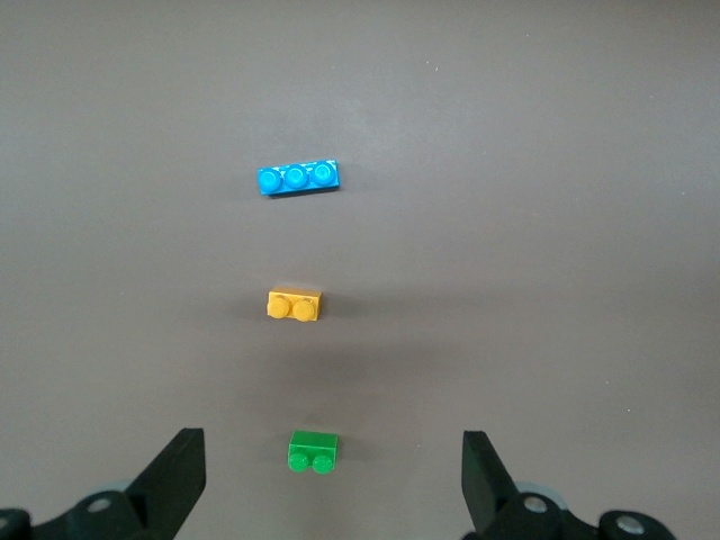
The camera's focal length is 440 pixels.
the yellow block at (288, 303) horizontal offset from tool tip ... 8.2 cm left
the yellow block at (288, 303) along-axis distance ahead of gripper ... 37.3 cm
